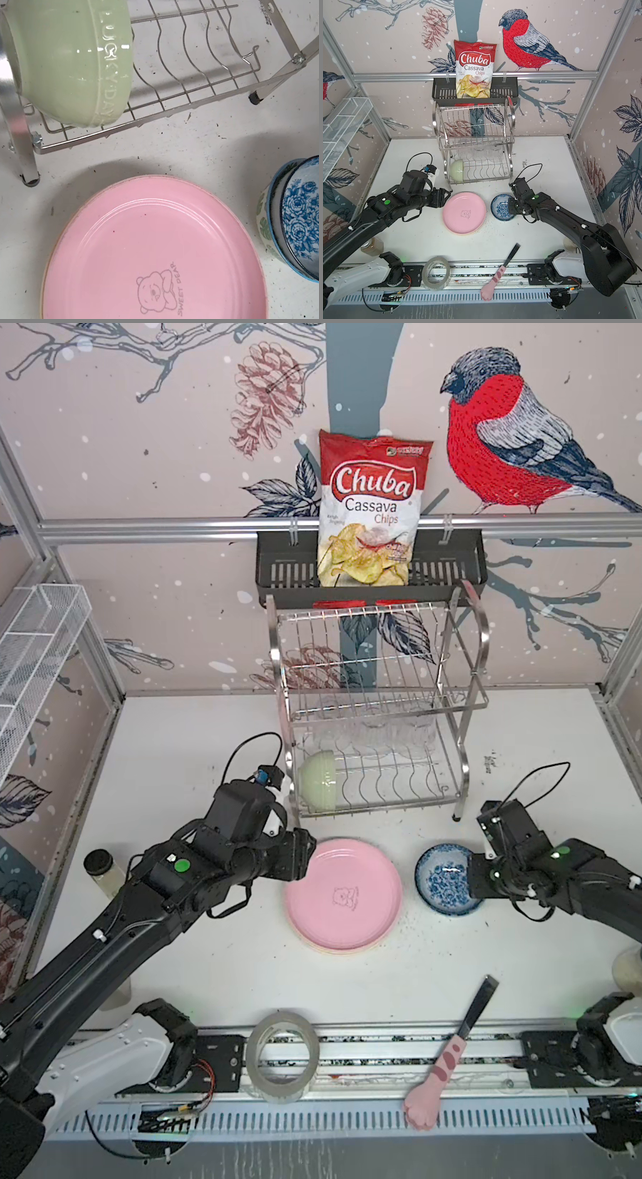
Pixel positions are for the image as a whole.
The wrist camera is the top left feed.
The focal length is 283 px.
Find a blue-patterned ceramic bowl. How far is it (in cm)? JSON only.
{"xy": [305, 216], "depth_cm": 31.6}
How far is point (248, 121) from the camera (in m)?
0.375
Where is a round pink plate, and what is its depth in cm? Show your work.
Pixel: (145, 241)
Endpoints: (41, 306), (267, 306)
Size in the image = 267 - 41 = 226 px
Real size ~ 20.2 cm
Depth = focal length * real size / size in the image = 283 * 20.2 / 226 = 25.3 cm
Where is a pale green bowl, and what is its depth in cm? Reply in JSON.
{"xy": [63, 37], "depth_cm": 16.9}
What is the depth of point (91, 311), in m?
0.246
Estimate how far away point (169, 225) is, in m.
0.282
